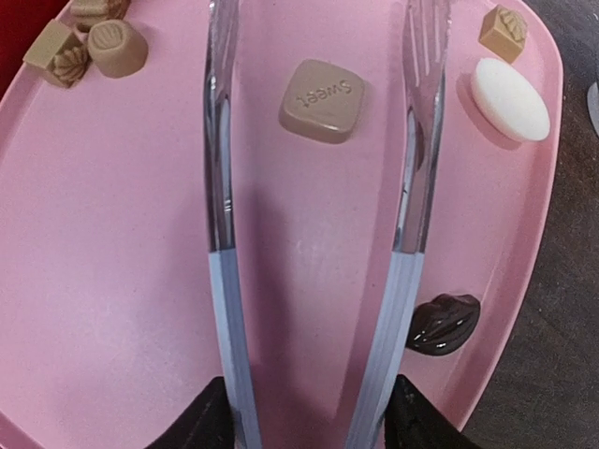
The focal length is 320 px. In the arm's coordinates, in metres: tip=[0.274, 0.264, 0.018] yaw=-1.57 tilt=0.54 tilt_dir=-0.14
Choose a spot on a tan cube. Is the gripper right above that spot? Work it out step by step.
Tan cube: pixel (504, 30)
Where the gripper would land: (308, 385)
Gap right in the picture ≈ 0.091 m
Gap up in the picture ≈ 0.140 m
Picture right, in the arm's axes = (cos(yaw), sin(yaw)) = (cos(-1.57), sin(-1.57)) = (0.001, -1.000)
Picture up, in the arm's axes = (-sin(yaw), cos(yaw)) = (1.000, 0.001)
Move = gap right × picture right + gap up × picture up = 0.091 × (0.001, -1.000) + 0.140 × (1.000, 0.001) = (0.140, -0.091) m
Goal = tip + move = (0.274, 0.264) + (0.140, -0.091) = (0.414, 0.173) m
Distance to move = √(0.140² + (-0.091)²) = 0.167 m
Lined up (within 0.02 m)? 0.167 ≥ 0.02, so no
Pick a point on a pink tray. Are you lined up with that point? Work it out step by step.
Pink tray: pixel (109, 351)
Where the gripper would land: (308, 385)
Gap right in the picture ≈ -0.072 m
Gap up in the picture ≈ 0.009 m
Picture right, in the arm's axes = (cos(yaw), sin(yaw)) = (cos(-1.57), sin(-1.57)) = (0.001, -1.000)
Picture up, in the arm's axes = (-sin(yaw), cos(yaw)) = (1.000, 0.001)
Move = gap right × picture right + gap up × picture up = -0.072 × (0.001, -1.000) + 0.009 × (1.000, 0.001) = (0.009, 0.072) m
Goal = tip + move = (0.274, 0.264) + (0.009, 0.072) = (0.283, 0.336) m
Distance to move = √(0.009² + 0.072²) = 0.073 m
Lined up (within 0.02 m)? 0.073 ≥ 0.02, so no
